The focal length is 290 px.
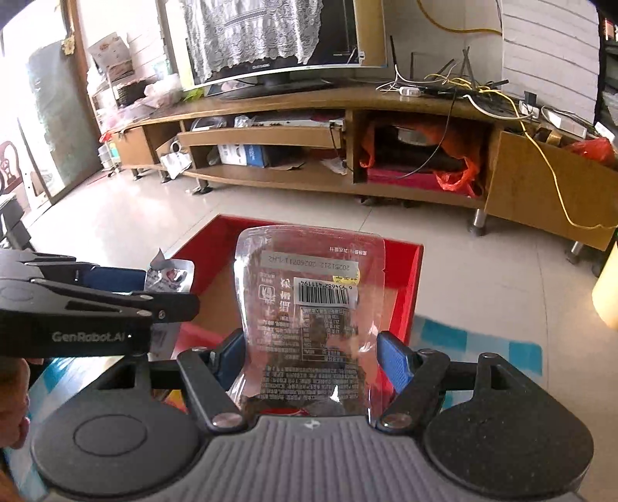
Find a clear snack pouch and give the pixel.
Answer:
(309, 309)

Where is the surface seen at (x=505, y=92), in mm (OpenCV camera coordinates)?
(631, -574, 643)

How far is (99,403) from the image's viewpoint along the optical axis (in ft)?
0.16

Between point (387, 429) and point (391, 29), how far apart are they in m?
1.14

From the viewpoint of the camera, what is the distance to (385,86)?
2.440ft

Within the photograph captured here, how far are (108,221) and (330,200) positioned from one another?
3.649ft

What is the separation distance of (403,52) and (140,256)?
120.7 centimetres

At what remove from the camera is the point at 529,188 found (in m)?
0.54

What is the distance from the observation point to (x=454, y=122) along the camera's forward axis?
0.67 metres

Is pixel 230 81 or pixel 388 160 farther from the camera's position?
pixel 230 81

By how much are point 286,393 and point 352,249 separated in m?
0.08

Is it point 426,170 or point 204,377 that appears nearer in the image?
point 204,377

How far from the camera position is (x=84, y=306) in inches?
3.45

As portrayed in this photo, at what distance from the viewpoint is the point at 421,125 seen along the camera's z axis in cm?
67.5

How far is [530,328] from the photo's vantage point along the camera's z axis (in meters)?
0.53

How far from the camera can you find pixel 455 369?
0.08 m

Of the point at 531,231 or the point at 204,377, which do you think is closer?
the point at 204,377

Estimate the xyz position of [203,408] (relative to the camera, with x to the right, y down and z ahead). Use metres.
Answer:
(-0.026, 0.033, 0.060)
